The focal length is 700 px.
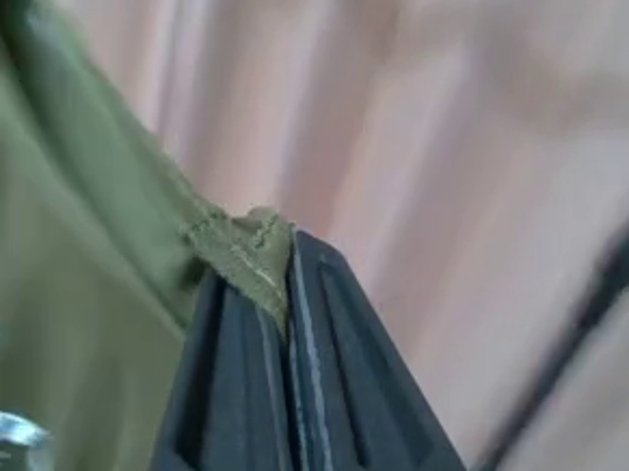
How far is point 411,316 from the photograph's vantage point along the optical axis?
1.03 meters

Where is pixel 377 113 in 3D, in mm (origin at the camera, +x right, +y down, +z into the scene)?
(75, -152, 910)

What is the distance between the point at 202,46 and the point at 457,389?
24.18 inches

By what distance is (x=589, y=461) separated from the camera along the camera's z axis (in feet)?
3.43

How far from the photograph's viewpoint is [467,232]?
942 mm

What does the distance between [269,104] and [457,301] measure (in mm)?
372

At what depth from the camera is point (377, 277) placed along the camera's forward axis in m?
1.02

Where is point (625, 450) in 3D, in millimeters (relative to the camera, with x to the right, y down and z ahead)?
(431, 303, 1017)

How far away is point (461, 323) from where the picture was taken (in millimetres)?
1007

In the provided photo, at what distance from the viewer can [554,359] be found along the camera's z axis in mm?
981

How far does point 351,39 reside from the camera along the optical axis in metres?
0.86

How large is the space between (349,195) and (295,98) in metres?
0.15

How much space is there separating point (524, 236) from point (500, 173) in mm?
89

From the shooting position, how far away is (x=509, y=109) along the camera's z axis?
33.64 inches

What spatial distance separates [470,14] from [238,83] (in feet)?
1.00

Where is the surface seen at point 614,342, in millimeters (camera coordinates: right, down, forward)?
(383, 140, 949)

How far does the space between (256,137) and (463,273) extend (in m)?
0.34

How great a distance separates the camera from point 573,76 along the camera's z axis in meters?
0.82
